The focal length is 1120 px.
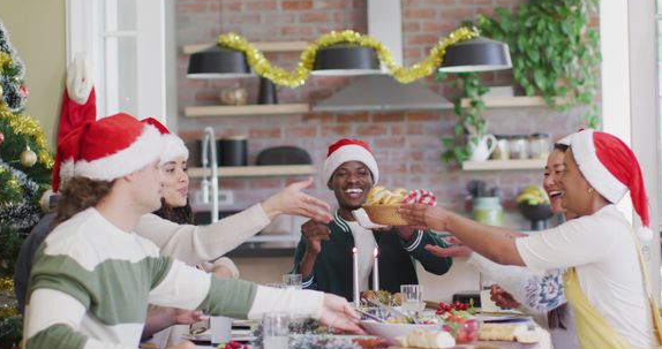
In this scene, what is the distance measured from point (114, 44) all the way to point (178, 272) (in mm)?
2271

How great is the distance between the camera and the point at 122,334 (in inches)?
96.4

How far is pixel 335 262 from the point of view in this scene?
4.10 metres

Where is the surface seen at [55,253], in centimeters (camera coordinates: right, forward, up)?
(-58, 235, -17)

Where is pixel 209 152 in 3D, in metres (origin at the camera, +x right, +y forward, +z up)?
(-0.85, 7.81, 0.15)

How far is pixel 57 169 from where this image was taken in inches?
131

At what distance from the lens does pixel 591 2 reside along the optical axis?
744 cm

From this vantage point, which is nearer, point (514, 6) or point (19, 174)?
point (19, 174)

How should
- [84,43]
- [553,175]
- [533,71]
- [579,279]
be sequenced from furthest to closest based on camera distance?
[533,71]
[84,43]
[553,175]
[579,279]

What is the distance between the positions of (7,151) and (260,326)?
1773mm

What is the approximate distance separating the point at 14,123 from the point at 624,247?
2.42 metres

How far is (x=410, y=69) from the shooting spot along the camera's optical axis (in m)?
6.57

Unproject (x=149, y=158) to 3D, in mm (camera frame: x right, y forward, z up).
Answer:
(-421, 2599, 37)

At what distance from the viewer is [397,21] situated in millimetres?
7458

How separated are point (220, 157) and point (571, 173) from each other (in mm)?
4728

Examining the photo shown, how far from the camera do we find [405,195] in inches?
143

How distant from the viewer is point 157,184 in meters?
2.61

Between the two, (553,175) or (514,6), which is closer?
(553,175)

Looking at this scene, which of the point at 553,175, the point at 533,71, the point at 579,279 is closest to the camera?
the point at 579,279

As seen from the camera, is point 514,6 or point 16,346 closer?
point 16,346

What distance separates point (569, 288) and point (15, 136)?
2.24 metres

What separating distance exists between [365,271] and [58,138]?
1.42 meters

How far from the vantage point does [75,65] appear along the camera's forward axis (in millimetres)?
4496
